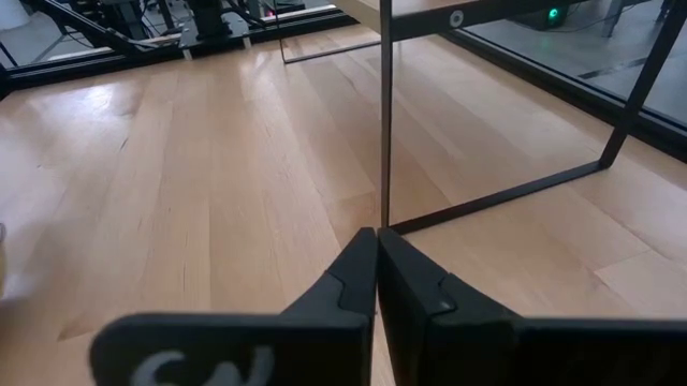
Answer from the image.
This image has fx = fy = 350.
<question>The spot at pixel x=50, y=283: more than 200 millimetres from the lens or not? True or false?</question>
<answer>true</answer>
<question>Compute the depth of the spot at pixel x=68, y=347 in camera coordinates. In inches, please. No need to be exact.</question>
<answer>It's about 8 inches away.</answer>
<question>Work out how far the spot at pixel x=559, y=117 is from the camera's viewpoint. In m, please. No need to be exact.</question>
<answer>About 0.35 metres.</answer>
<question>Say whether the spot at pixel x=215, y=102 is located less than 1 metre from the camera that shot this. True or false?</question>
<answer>true</answer>
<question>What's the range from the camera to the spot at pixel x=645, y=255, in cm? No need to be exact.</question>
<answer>About 22 centimetres.</answer>
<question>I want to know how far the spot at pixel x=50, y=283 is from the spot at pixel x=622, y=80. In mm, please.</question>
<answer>Around 2150 millimetres, point to point.</answer>
